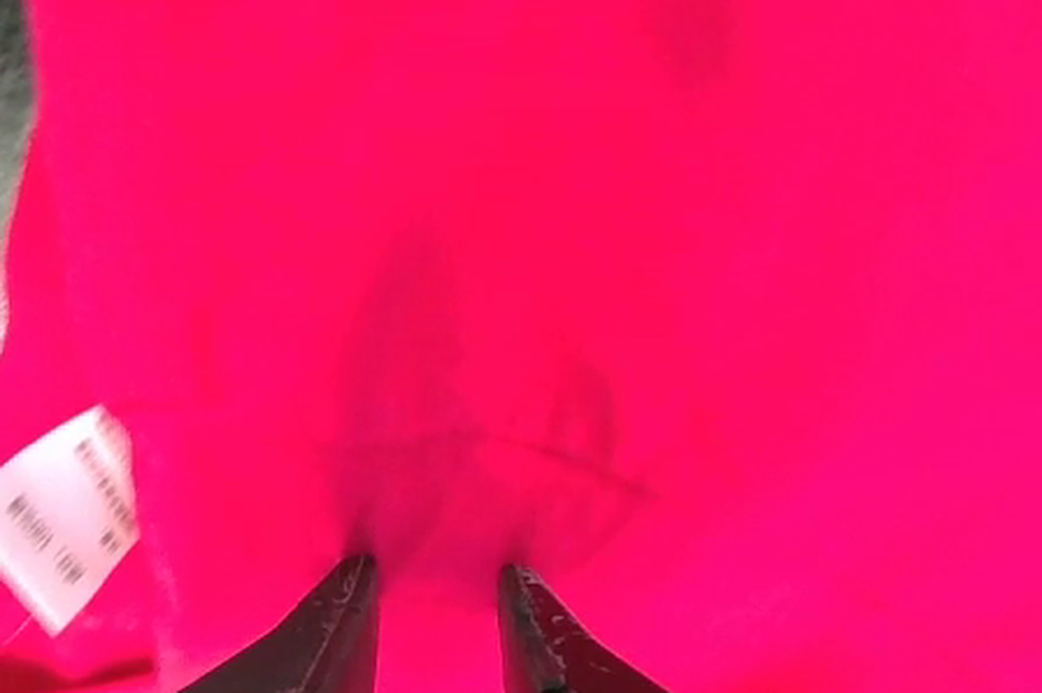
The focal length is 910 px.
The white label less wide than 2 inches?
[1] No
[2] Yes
2

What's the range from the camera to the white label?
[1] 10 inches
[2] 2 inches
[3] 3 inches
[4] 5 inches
4

